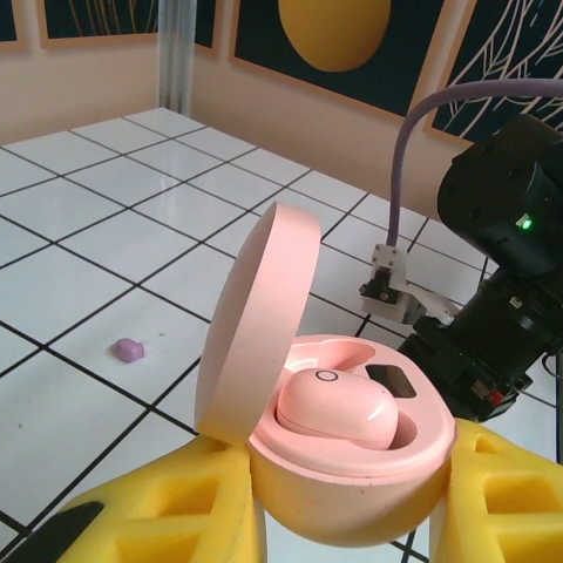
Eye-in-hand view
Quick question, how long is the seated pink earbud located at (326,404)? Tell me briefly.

Roughly 2.1 cm at its longest.

